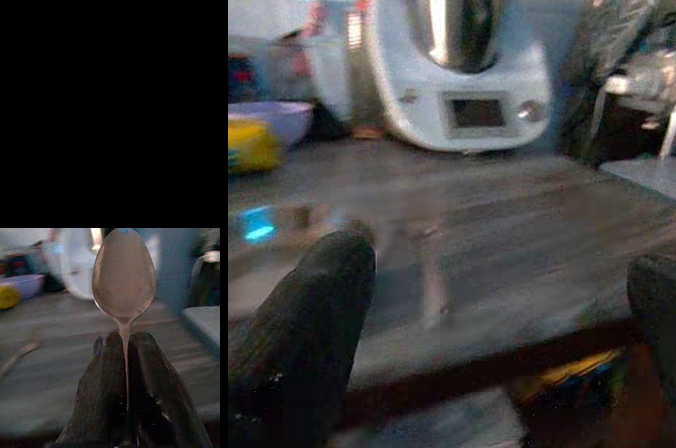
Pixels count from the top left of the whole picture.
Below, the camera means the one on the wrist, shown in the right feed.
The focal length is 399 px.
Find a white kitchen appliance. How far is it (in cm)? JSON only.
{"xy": [461, 83], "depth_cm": 63.2}
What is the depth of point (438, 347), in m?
0.247
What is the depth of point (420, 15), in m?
0.626
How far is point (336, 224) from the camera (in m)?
0.332
